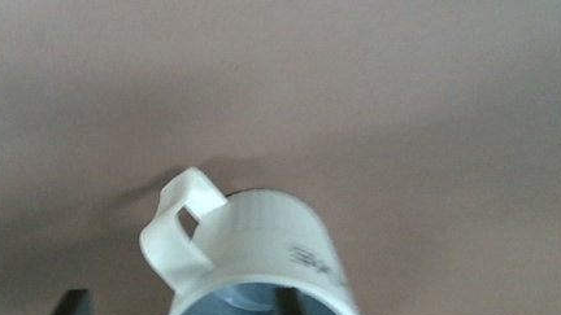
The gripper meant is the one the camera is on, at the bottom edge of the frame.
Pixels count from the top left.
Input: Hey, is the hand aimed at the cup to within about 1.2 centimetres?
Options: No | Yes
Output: No
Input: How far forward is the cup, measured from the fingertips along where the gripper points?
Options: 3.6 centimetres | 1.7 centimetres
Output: 3.6 centimetres
